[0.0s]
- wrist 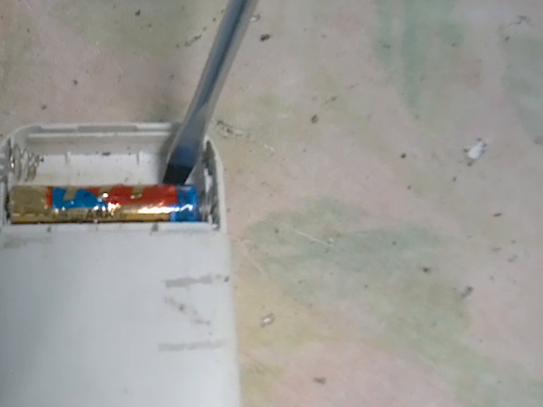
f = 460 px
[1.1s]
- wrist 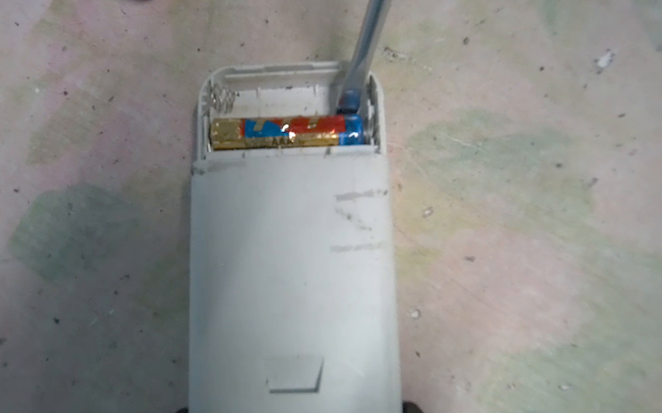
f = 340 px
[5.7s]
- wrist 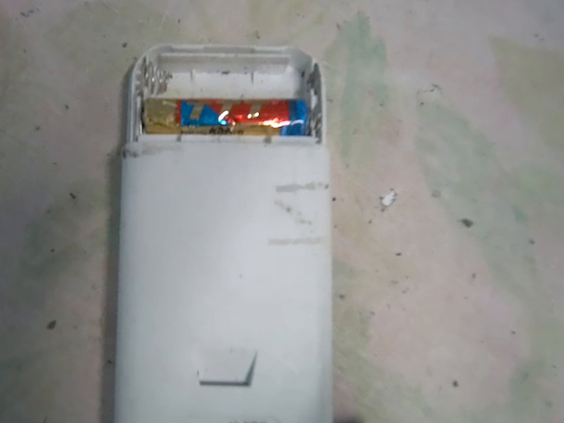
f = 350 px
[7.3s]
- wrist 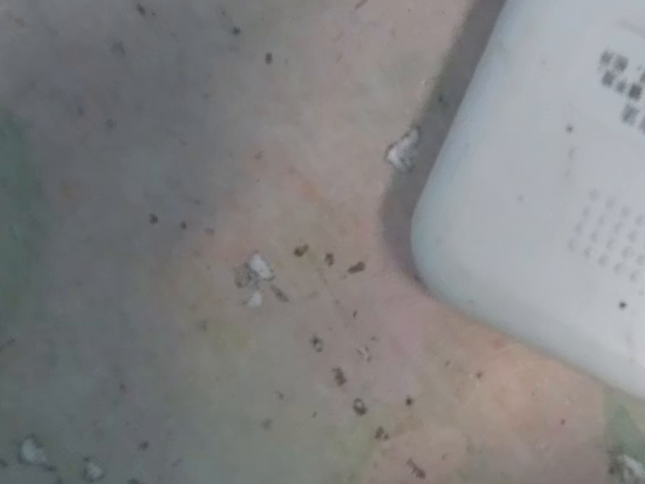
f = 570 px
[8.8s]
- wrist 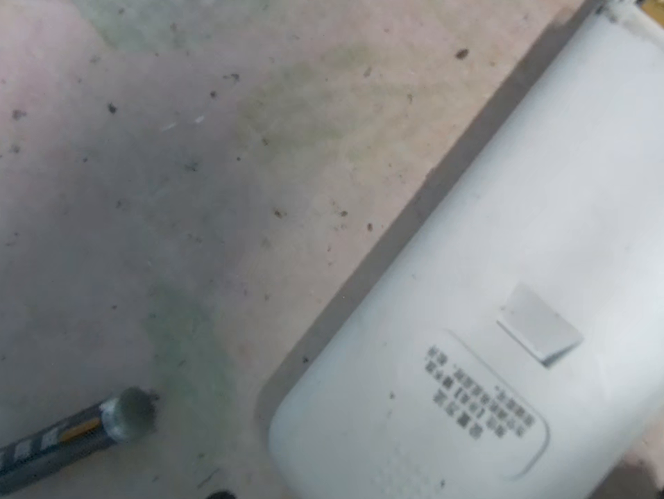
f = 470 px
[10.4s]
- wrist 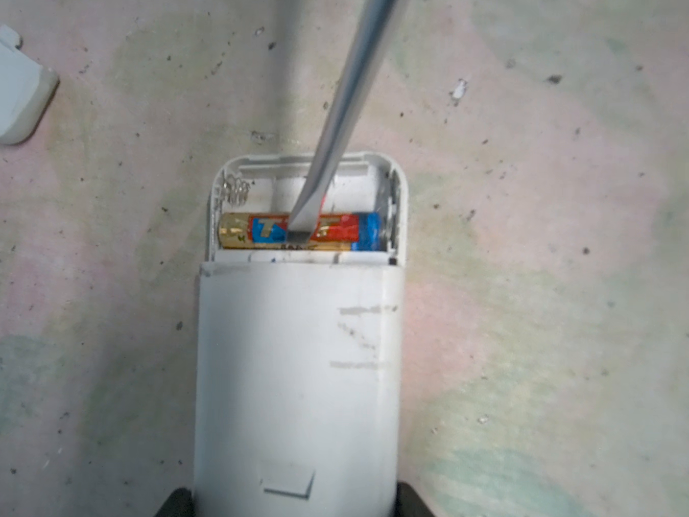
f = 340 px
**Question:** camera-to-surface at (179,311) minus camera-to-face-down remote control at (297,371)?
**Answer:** approx. 22 mm

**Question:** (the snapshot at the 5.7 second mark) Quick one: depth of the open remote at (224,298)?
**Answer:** approx. 83 mm

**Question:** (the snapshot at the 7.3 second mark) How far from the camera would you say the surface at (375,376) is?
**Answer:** approx. 96 mm

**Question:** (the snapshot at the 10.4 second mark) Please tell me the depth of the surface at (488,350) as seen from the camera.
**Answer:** approx. 99 mm

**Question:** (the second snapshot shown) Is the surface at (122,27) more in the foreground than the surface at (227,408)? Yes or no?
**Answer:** no

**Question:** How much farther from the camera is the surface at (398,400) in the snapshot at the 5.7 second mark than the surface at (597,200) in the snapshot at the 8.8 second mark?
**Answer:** 27 mm

